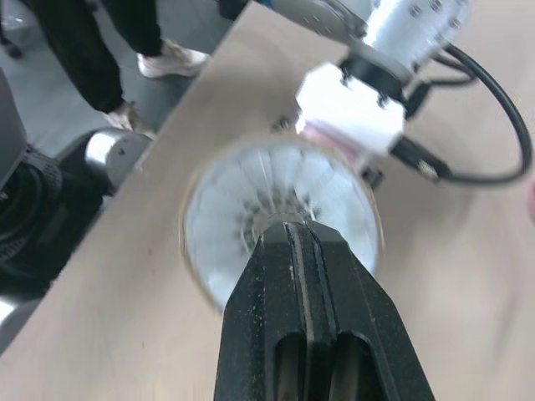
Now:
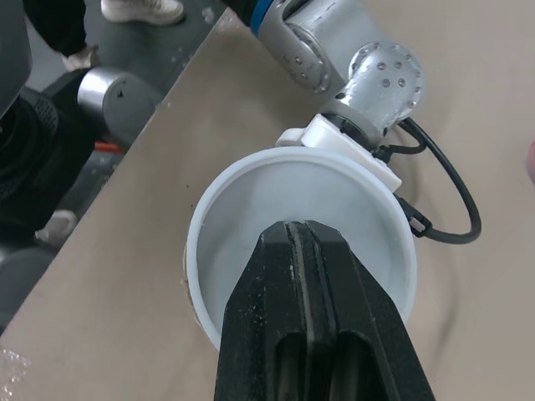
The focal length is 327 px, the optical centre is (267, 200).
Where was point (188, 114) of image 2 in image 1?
[162, 200]
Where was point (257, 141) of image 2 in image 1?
hidden
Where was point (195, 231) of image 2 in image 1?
moved
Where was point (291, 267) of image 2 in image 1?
on the gripper
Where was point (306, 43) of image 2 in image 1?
moved
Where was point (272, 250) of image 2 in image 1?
on the gripper
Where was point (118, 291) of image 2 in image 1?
[87, 381]
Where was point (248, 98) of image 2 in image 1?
hidden
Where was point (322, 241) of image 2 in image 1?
on the gripper
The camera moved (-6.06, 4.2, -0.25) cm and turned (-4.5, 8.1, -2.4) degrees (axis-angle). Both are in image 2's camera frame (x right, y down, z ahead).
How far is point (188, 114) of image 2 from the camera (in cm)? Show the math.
Match in image 1: (162, 200)
Lens distortion: small
With the camera's turn undone = (162, 200) rotated by (4.5, -8.1, 2.4) degrees = (108, 168)
Shift in x = 108 − 188 = -80 px
Pixels from centre = 108 − 267 = -159 px
Depth = (focal length × move right − pixels from centre × move ahead) ÷ shift = (327 × (-6.06) − (-159) × (-0.25)) ÷ (-80) = (-1981.62 − 39.75) ÷ (-80) = -2021.37 ÷ (-80) = 25.3 cm
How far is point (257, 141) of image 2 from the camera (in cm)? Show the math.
Match in image 1: hidden, so can't triangulate
Estimated depth ≈ 25.4 cm
